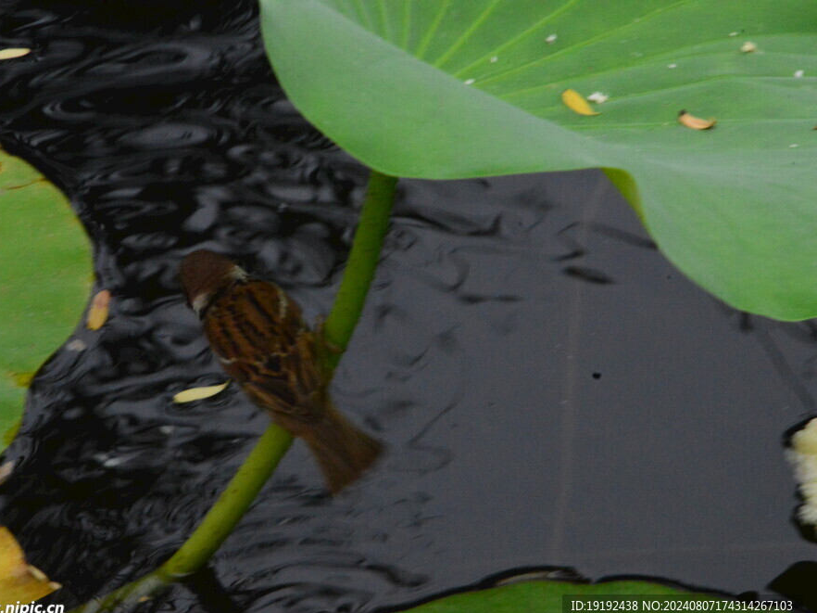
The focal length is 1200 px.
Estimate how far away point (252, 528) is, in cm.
51.3
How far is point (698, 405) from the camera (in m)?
0.535
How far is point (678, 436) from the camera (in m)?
0.527
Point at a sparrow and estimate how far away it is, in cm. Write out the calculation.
Position in the image: (274, 360)
Edges: (193, 251), (359, 474)
Size in the image = √((359 − 193)² + (474 − 251)²) = 278 px
Physical size ≈ 12.1 cm
Depth = focal length × physical size / size in the image = 1200 × 12.1 / 278 = 52.2 cm
